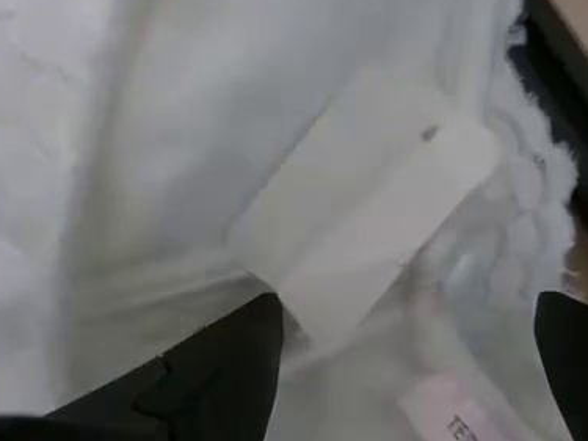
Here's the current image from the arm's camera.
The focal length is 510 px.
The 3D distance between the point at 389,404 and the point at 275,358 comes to 0.045 metres.
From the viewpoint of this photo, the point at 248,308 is 0.095 metres away.
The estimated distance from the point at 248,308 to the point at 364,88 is 0.060 metres.
